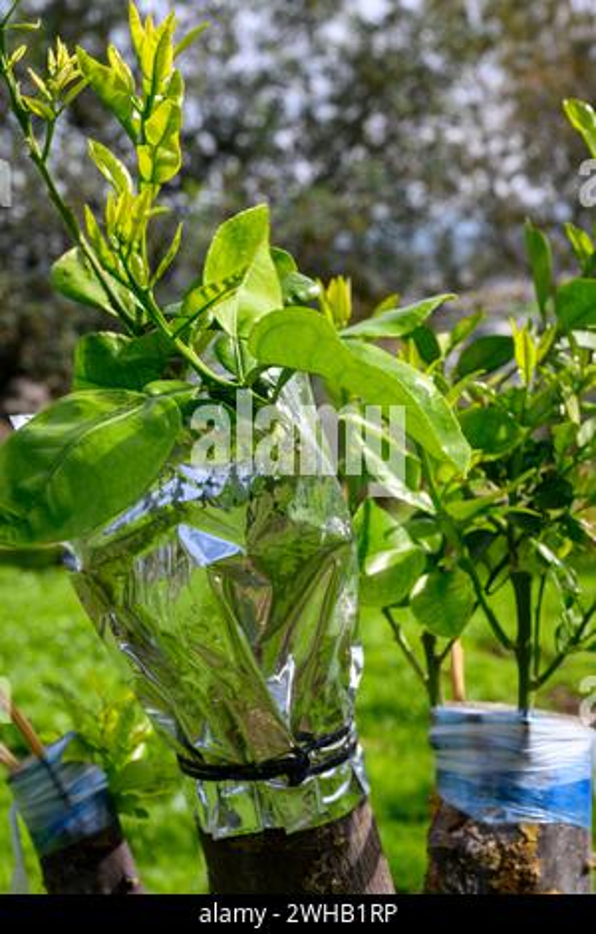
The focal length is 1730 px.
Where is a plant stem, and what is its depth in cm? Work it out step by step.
Location: (461, 553)
Edges: (422, 452), (507, 648)
Apparent size = sqrt((507 - 422)^2 + (648 - 452)^2) = 214 px
Actual size ≈ 12.6 cm
Distance from the camera = focal length * actual size / apparent size = 1730 * 12.6 / 214 = 101.9 cm
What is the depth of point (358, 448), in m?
0.97
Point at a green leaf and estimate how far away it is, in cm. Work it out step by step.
Location: (362, 376)
Edges: (263, 318), (469, 452)
Apparent size = sqrt((469 - 263)^2 + (452 - 318)^2) = 246 px
Actual size ≈ 11.7 cm
Distance from the camera = focal length * actual size / apparent size = 1730 * 11.7 / 246 = 82.3 cm
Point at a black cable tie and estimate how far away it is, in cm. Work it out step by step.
Location: (279, 766)
Edges: (185, 774), (356, 748)
Apparent size = sqrt((356 - 185)^2 + (774 - 748)^2) = 173 px
Actual size ≈ 9.4 cm
Distance from the camera = focal length * actual size / apparent size = 1730 * 9.4 / 173 = 94.0 cm
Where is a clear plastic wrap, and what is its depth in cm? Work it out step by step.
Location: (239, 628)
Edges: (187, 446), (291, 831)
Apparent size = sqrt((291 - 187)^2 + (831 - 446)^2) = 399 px
Actual size ≈ 21.1 cm
Distance from the camera = focal length * actual size / apparent size = 1730 * 21.1 / 399 = 91.5 cm
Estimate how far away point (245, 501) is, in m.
0.89
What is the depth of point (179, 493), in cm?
89.4
